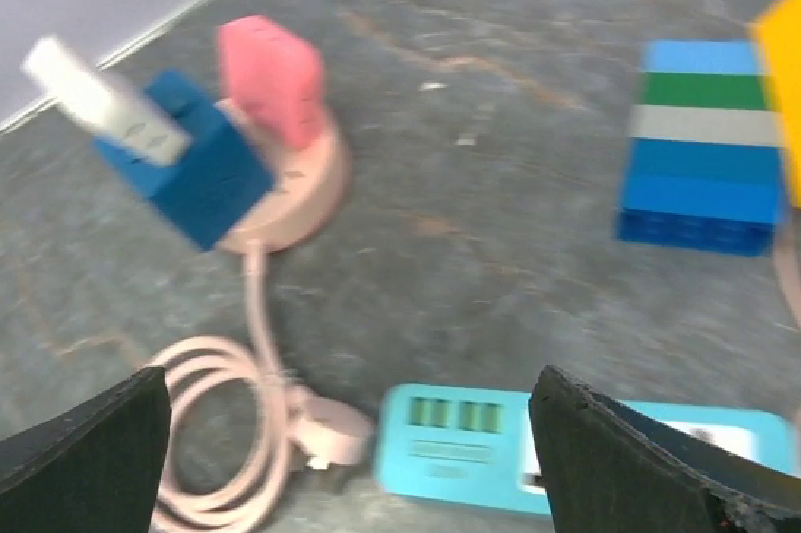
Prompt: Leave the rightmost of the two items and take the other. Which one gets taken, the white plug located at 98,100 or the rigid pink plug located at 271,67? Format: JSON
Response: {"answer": "the white plug"}

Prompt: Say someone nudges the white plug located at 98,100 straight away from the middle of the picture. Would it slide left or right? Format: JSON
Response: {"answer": "left"}

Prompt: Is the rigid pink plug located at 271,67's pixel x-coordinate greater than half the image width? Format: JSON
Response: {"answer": "no"}

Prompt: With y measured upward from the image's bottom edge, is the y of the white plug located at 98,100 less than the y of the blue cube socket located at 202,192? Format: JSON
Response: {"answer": "no"}

